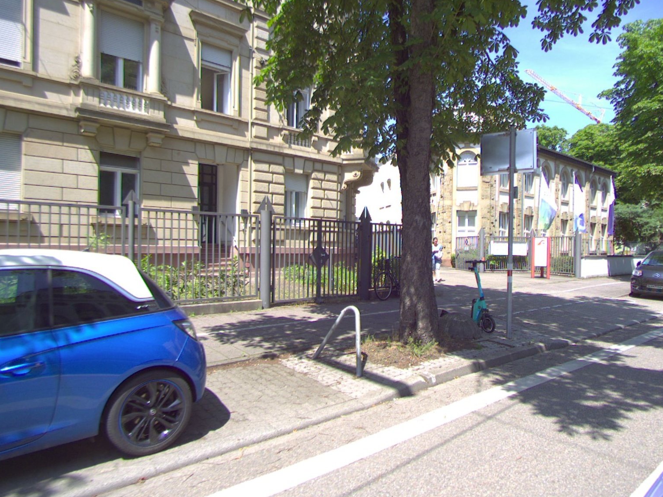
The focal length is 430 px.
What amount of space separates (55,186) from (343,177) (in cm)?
1024

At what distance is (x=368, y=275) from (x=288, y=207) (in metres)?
7.00

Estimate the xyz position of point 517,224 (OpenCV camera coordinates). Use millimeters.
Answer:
(11862, -1493, 27210)

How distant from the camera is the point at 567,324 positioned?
28.8 ft

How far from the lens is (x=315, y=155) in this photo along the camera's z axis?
17012 millimetres

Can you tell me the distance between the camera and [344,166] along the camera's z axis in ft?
59.4

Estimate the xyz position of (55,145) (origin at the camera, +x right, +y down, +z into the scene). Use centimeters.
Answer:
(-754, -273, 1196)

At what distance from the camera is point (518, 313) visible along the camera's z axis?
9781 millimetres

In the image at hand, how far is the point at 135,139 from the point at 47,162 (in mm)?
2386

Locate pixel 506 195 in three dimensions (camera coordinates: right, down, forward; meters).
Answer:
(10.90, -3.18, 26.60)

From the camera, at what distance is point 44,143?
11.8 m

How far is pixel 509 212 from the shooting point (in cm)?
2705

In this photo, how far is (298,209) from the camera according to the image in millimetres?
17685

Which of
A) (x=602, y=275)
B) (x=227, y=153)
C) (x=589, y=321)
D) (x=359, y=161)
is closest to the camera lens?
(x=589, y=321)

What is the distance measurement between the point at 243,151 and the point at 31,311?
43.1 ft

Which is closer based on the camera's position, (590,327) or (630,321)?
(590,327)

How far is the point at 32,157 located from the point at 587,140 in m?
50.0

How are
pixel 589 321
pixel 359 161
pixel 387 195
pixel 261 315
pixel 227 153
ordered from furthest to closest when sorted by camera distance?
pixel 387 195 → pixel 359 161 → pixel 227 153 → pixel 589 321 → pixel 261 315

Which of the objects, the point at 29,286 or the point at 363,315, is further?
the point at 363,315

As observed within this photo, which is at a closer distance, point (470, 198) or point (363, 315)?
point (363, 315)

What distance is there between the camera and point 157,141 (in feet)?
43.7

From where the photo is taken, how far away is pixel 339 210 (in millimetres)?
18023

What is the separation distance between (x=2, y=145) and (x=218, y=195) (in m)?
6.85
